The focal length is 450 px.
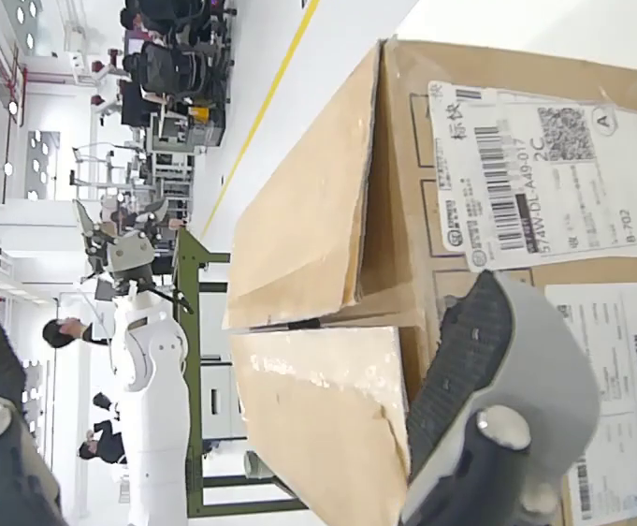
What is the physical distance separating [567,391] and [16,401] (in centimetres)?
10.6

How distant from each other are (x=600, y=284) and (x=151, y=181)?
229.65 inches

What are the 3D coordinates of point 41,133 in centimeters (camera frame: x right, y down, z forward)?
(-386.2, -183.3, 565.3)

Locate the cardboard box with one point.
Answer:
(303, 243)

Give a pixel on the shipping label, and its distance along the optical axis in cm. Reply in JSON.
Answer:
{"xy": [545, 174], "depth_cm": 21.1}

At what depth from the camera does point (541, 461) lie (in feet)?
0.26

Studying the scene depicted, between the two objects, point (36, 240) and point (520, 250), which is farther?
point (36, 240)

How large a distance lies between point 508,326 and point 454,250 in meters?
0.10

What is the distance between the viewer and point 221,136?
453.8 cm

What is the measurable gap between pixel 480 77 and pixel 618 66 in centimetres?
12.4

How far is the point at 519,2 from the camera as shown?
1.110 feet

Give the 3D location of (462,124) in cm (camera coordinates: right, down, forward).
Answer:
(5.9, -5.9, 20.1)

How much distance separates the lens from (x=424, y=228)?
0.614 ft

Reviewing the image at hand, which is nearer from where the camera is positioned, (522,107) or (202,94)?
(522,107)

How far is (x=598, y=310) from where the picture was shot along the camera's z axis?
20.1 cm

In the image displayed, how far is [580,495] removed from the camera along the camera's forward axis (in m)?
0.18

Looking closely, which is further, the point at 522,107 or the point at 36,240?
the point at 36,240

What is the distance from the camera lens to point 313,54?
2.44 m

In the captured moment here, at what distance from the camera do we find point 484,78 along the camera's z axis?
0.21m
